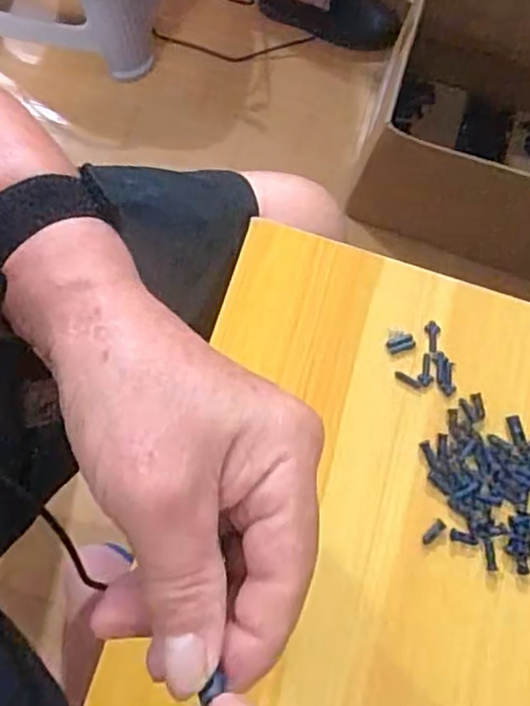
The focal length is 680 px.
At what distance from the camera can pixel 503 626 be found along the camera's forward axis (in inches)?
16.64

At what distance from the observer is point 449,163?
29.52 inches

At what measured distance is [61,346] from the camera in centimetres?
22.9

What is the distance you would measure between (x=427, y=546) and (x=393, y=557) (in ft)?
0.070

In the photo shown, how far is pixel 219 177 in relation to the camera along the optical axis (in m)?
0.490

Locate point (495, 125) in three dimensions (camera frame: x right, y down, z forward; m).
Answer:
(0.369, -0.366, 1.030)

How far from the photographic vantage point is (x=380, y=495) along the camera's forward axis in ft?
1.415

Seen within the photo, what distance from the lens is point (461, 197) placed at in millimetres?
789

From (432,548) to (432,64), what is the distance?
2.582 feet

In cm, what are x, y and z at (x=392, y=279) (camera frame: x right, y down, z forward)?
(8.6, -5.3, 45.6)

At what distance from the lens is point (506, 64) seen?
932 mm

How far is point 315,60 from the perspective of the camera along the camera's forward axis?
1.056m

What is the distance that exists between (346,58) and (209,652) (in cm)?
102.8

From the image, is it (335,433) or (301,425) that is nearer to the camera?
(301,425)

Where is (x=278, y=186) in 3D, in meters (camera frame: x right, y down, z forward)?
(0.011, -0.130, 0.504)

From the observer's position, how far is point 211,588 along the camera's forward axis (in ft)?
0.728

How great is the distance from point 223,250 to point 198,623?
278 mm

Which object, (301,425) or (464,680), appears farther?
(464,680)

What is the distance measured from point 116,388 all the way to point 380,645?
272 millimetres

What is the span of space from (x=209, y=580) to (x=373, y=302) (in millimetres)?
266
